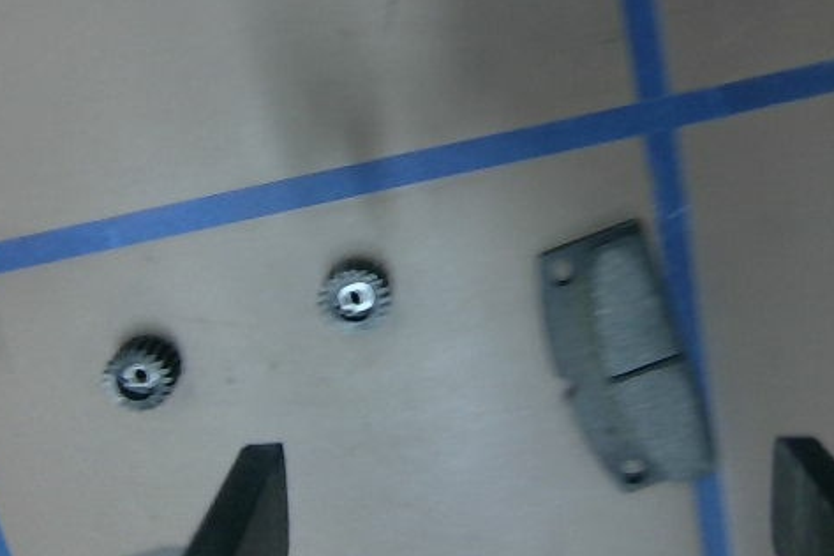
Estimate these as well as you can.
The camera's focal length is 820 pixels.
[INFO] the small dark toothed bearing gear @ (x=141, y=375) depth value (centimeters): 26.1
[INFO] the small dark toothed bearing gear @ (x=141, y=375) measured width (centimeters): 2.2
